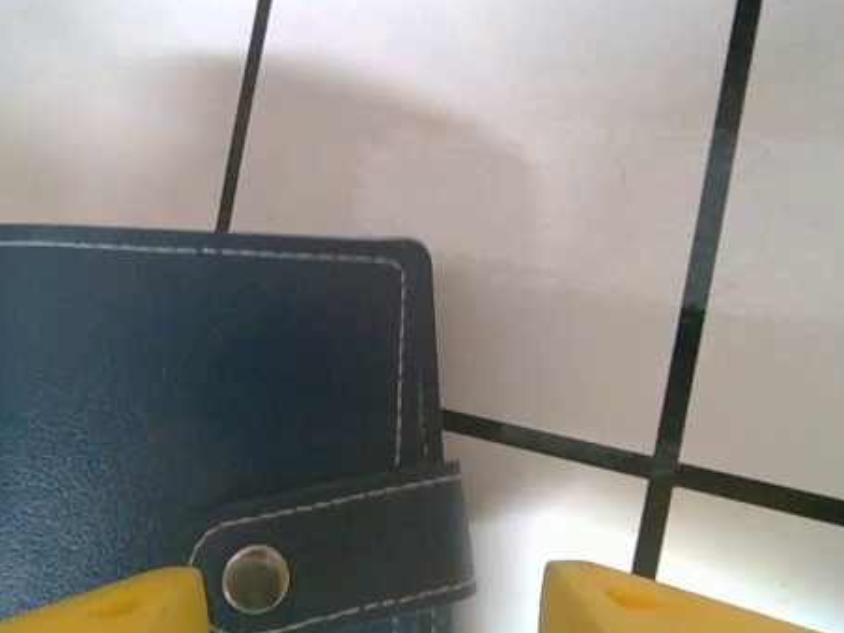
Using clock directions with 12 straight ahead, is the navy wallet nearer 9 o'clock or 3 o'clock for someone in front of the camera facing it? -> 3 o'clock
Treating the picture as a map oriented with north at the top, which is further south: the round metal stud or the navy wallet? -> the round metal stud
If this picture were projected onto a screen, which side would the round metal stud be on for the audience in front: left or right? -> left
